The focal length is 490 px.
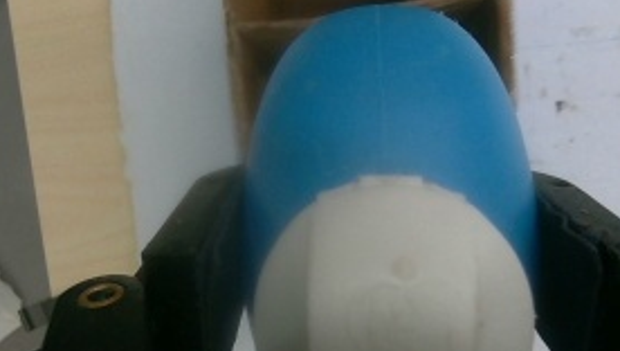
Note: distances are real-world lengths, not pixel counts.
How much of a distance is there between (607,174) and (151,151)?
12.54 inches

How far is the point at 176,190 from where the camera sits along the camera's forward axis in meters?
0.36

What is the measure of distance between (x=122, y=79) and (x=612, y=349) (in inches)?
13.85

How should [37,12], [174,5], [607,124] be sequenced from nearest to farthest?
[607,124] → [174,5] → [37,12]

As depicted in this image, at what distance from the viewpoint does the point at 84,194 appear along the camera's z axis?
37.8 cm

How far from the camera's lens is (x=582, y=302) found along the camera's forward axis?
2.97 inches

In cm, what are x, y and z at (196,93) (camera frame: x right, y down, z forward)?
(-8.0, -5.8, 35.0)

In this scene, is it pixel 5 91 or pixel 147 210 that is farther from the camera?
pixel 5 91

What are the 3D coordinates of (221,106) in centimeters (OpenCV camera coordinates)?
(-6.2, -4.8, 34.9)

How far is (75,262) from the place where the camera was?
38.4 cm

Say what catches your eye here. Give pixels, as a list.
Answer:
- bottle [383,109]

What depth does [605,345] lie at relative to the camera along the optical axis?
73mm

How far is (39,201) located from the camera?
0.39 meters

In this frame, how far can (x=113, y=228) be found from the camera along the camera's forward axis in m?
0.38

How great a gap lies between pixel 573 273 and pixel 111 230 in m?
0.36

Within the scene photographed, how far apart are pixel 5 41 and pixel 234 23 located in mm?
1153

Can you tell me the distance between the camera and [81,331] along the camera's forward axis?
0.06 m

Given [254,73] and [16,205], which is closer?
[254,73]
